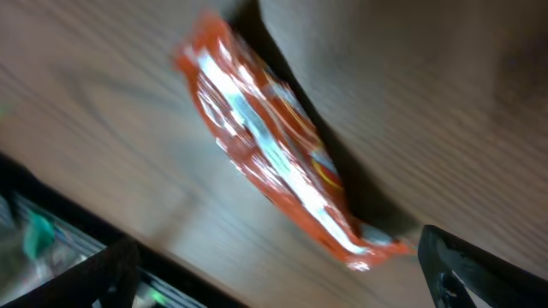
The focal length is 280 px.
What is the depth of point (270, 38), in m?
0.135
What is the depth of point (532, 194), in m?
0.139
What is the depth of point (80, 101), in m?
0.202
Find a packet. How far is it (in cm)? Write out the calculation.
Location: (274, 171)
Edges: (246, 177), (314, 127)
Span in pixels = √((314 - 246)² + (177 - 127)²) = 84 px
Physical span ≈ 4.7 cm
Distance = focal length · physical span / span in pixels = 280 · 4.7 / 84 = 15.7 cm
